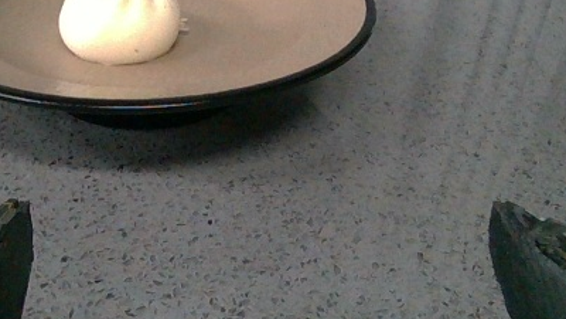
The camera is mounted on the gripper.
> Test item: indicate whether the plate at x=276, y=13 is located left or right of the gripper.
For the plate at x=276, y=13, it's right.
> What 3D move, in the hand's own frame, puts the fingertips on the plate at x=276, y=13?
It's 3.1 cm right, 4.6 cm down and 20.6 cm forward in the gripper's frame.
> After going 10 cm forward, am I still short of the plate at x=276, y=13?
Yes
